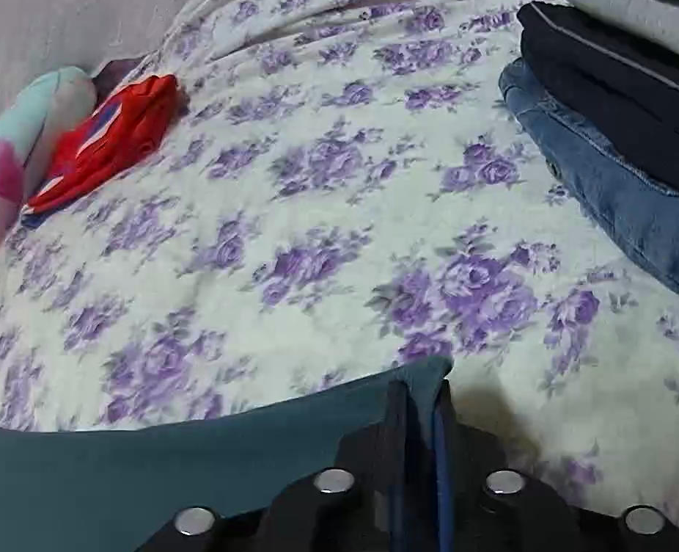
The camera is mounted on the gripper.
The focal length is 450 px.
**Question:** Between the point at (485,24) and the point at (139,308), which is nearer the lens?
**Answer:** point at (139,308)

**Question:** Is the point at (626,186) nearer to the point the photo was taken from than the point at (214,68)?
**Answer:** yes

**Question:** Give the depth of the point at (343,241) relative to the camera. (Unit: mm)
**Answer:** 234

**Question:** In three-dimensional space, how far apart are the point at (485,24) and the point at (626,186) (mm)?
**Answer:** 297

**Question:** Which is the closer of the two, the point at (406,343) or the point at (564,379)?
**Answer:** point at (564,379)

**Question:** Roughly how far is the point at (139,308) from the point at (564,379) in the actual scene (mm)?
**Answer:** 238

